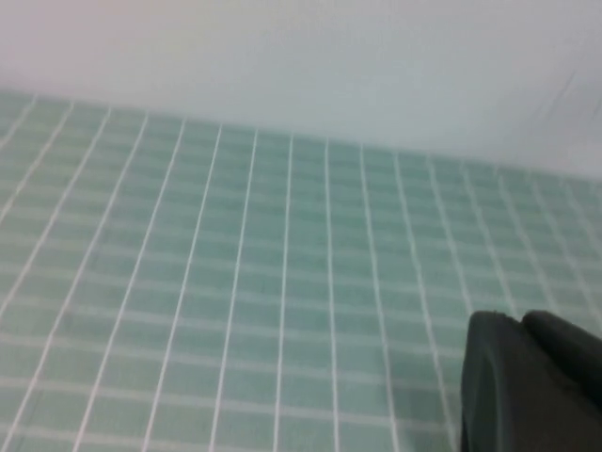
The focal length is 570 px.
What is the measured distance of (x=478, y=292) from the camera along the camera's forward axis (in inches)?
21.62

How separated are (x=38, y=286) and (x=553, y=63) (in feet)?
1.916

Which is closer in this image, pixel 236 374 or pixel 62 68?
pixel 236 374

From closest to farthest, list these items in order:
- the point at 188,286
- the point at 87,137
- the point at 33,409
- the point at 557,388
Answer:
the point at 557,388 < the point at 33,409 < the point at 188,286 < the point at 87,137

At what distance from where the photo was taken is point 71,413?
406 mm

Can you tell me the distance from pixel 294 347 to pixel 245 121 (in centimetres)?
33.6

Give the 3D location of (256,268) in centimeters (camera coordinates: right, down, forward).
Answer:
(-3.8, 3.3, 52.8)

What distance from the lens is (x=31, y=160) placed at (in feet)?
1.956

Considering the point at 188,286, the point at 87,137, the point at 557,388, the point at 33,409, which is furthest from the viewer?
the point at 87,137

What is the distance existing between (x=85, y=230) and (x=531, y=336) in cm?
49.6

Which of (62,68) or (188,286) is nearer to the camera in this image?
(188,286)

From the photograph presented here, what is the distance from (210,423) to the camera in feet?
1.352

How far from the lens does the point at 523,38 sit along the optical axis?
62.9 centimetres

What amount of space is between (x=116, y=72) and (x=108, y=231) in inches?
8.99

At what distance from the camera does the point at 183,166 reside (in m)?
0.624

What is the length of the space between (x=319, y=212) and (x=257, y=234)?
0.079 m

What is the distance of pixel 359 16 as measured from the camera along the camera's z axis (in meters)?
0.616

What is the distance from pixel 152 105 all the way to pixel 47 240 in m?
0.243

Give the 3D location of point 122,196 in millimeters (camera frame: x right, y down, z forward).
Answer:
(-175, -38, 573)

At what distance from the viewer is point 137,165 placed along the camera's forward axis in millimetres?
613

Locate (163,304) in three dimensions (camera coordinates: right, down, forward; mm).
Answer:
(-113, 60, 482)

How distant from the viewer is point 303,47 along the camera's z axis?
639 millimetres
